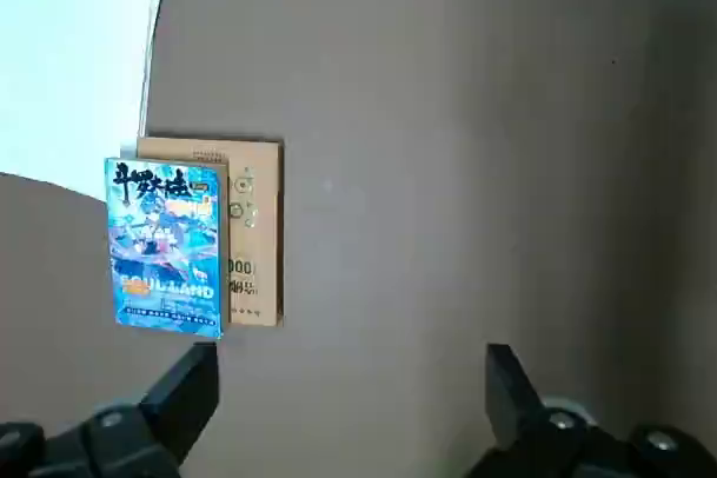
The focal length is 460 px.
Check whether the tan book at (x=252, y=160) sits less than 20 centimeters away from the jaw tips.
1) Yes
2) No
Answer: 2
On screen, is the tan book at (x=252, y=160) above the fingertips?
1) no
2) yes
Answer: 2
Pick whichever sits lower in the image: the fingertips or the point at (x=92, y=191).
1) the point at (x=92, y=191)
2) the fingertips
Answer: 2
